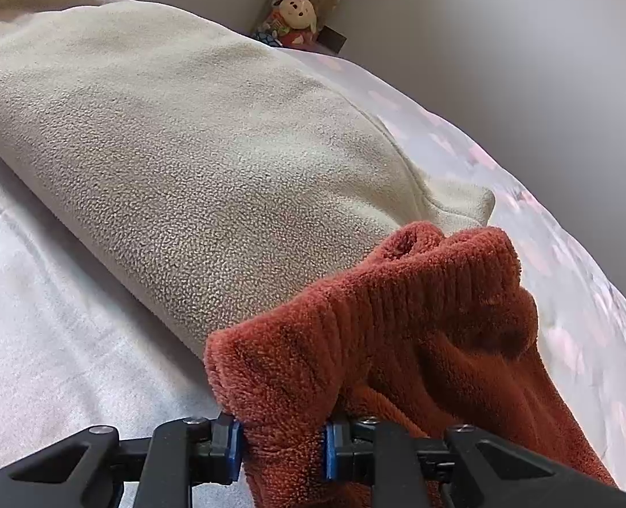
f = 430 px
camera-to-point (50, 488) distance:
5.8cm
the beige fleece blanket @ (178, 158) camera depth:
22.8cm
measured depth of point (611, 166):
132.1cm
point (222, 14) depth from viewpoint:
148.8cm
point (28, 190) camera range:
23.2cm
